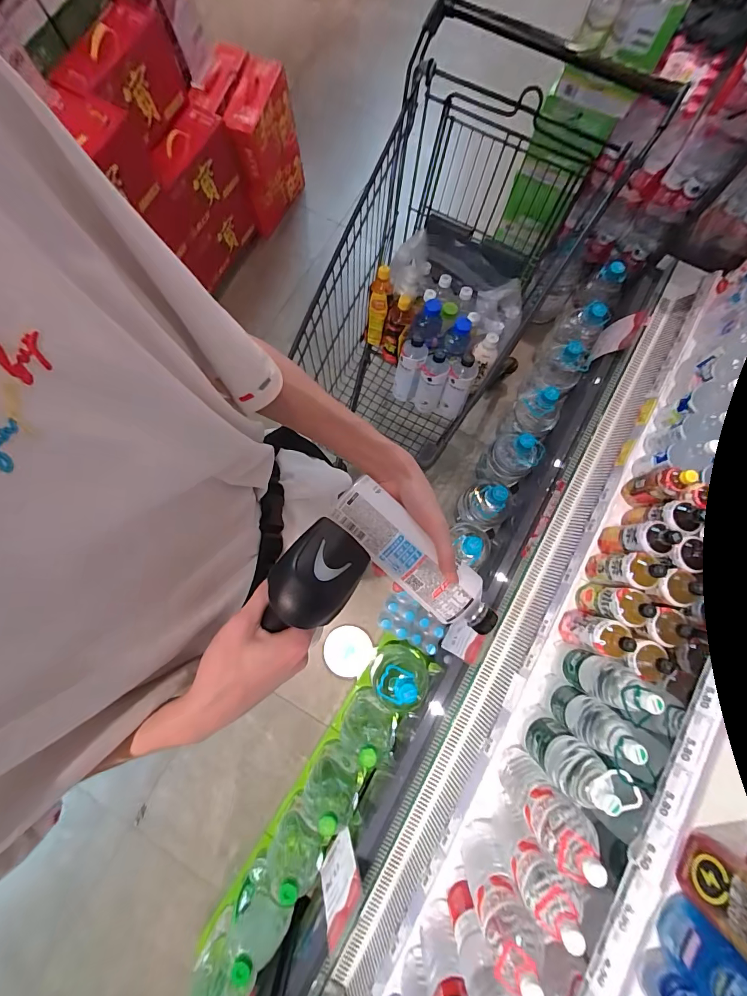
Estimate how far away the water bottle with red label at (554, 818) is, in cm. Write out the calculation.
Edges: (504, 752), (606, 886)
Actual size ≈ 34.3 cm
Apparent size = sqrt((606 - 504)^2 + (886 - 752)^2) = 168 px
Focal length ≈ 370 px
Depth = focal length * actual size / apparent size = 370 * 34.3 / 168 = 75.5 cm
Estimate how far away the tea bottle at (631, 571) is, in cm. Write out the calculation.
Edges: (587, 561), (665, 577)
Actual size ≈ 18.9 cm
Apparent size = sqrt((665 - 587)^2 + (577 - 561)^2) = 80 px
Depth = focal length * actual size / apparent size = 370 * 18.9 / 80 = 87.4 cm
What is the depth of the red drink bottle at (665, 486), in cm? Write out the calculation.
Edges: (621, 494), (699, 475)
Actual size ≈ 20.2 cm
Apparent size = sqrt((699 - 621)^2 + (494 - 475)^2) = 80 px
Depth = focal length * actual size / apparent size = 370 * 20.2 / 80 = 93.4 cm
